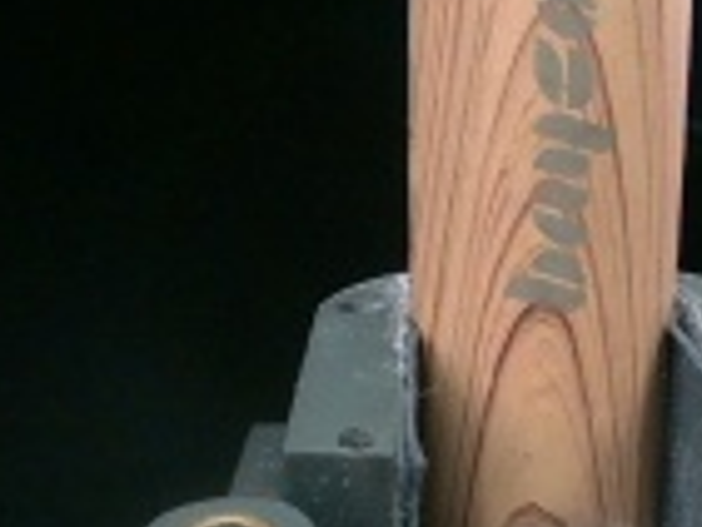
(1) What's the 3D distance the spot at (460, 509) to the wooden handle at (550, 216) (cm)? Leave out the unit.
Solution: 2.7
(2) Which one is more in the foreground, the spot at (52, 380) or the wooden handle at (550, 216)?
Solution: wooden handle at (550, 216)
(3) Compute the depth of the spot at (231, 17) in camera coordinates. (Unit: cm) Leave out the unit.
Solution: 134.1
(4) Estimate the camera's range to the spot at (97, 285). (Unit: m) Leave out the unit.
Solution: 1.340
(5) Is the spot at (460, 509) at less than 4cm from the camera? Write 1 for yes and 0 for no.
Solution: 0
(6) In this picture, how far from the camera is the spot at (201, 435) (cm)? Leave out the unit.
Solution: 147.1
